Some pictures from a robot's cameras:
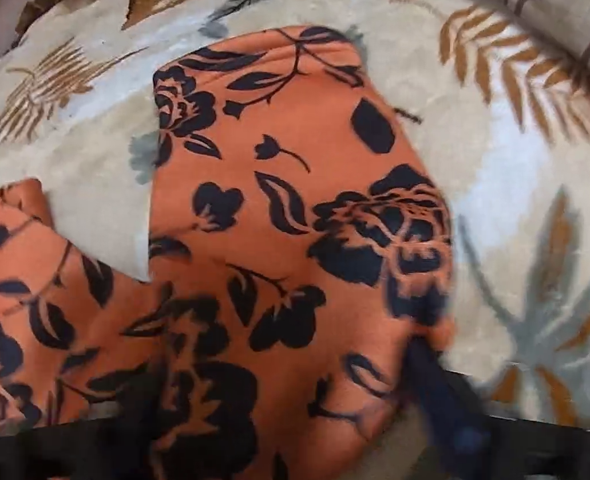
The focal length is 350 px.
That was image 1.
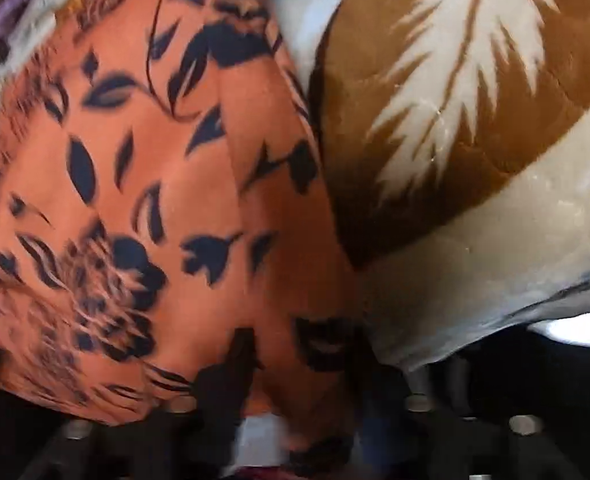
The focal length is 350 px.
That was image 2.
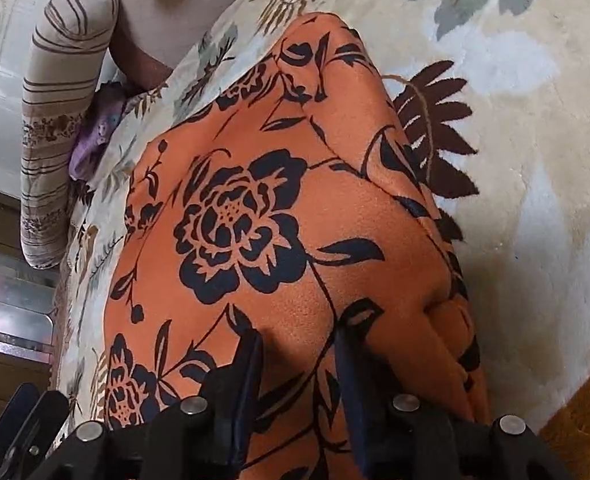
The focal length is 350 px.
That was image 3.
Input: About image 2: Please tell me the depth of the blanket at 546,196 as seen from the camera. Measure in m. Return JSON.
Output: {"answer_m": 0.082}
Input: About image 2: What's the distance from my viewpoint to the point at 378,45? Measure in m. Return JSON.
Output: {"answer_m": 0.107}
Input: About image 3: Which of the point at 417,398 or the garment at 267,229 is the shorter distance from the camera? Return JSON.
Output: {"answer": "point at 417,398"}
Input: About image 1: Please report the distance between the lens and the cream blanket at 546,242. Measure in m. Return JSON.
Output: {"answer_m": 0.129}
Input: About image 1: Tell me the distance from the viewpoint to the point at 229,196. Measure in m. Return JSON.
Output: {"answer_m": 0.150}
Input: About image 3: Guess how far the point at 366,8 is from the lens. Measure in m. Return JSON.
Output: {"answer_m": 0.217}
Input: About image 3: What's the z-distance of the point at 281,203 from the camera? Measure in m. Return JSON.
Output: {"answer_m": 0.140}
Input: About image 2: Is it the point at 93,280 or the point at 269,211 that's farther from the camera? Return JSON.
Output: {"answer": "point at 93,280"}
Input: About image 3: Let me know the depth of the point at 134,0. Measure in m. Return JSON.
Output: {"answer_m": 0.465}
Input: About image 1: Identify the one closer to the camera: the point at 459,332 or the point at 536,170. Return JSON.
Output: {"answer": "point at 459,332"}
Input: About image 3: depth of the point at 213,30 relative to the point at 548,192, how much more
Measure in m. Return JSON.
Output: {"answer_m": 0.356}
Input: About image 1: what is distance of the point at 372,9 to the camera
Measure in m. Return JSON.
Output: {"answer_m": 0.208}
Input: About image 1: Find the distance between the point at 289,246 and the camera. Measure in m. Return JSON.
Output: {"answer_m": 0.137}
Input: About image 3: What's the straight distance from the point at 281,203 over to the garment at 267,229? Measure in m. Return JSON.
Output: {"answer_m": 0.012}
